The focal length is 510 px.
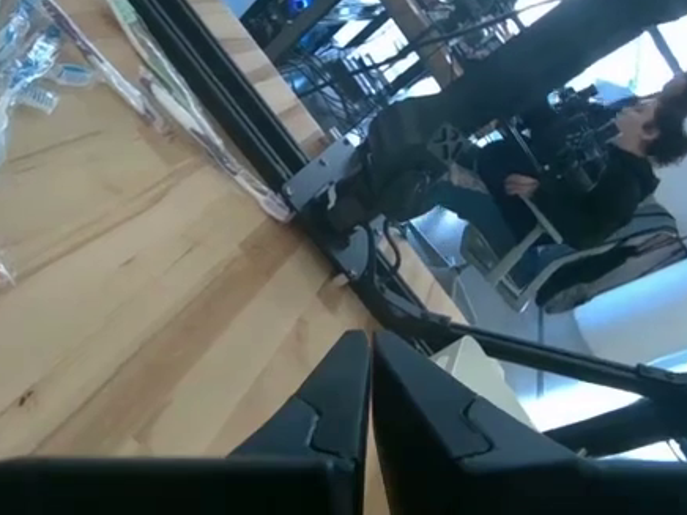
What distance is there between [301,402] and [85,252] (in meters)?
0.315

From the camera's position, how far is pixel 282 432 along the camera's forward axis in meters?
0.063

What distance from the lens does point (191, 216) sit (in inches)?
16.89

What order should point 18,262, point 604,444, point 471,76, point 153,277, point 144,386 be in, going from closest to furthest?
point 18,262 → point 144,386 → point 153,277 → point 471,76 → point 604,444

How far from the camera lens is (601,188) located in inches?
68.80

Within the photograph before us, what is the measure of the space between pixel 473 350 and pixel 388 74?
2.507 meters

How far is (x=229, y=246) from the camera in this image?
448 mm

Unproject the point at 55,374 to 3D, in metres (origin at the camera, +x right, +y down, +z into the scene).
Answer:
(-0.165, 0.067, 0.286)

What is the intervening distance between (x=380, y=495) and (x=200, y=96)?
1.367ft

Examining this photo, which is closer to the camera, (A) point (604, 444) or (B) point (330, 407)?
(B) point (330, 407)

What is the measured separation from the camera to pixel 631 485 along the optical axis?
0.035 m

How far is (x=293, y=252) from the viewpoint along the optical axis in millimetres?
516

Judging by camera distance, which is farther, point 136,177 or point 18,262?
point 136,177

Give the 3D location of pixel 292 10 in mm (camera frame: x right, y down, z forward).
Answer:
(-223, -1066, 2181)

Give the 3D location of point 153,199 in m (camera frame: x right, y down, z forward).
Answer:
(-0.153, -0.047, 0.405)

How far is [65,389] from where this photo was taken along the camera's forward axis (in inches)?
11.27

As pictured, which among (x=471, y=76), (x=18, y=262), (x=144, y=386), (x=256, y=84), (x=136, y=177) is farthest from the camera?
(x=256, y=84)

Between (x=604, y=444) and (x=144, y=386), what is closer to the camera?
(x=144, y=386)

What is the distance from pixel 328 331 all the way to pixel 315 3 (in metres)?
1.492

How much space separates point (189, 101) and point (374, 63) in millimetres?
2500

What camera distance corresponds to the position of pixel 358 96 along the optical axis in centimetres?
261.5

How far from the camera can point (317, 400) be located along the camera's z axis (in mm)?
71

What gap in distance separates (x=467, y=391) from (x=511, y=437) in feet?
0.047
